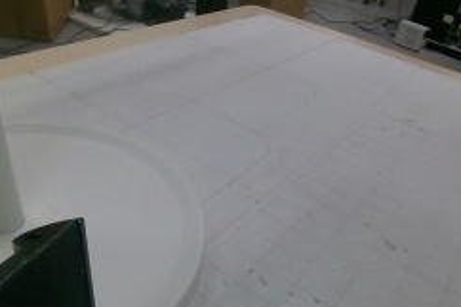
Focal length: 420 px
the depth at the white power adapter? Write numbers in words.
Two hundred seventy-five centimetres
